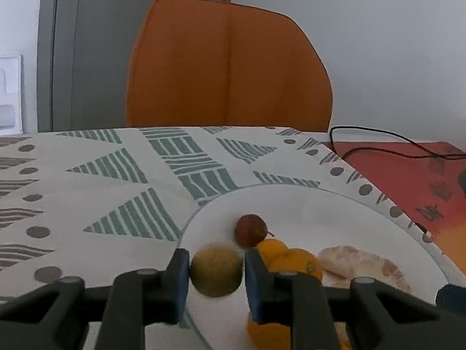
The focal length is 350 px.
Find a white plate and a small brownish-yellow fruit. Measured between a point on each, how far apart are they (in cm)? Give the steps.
White plate: at (312, 219), depth ≈ 28.8 cm
Small brownish-yellow fruit: at (216, 266), depth ≈ 13.6 cm
Gap in the image plane ≈ 8.0 cm
Depth gap = 28.8 − 13.6 = 15.2 cm
Straight-line distance = √(gap in the image plane² + depth gap²) = √(8.0² + 15.2²) = 17.2 cm
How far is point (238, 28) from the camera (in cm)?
71.5
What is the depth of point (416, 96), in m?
0.816
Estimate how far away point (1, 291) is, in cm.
18.5
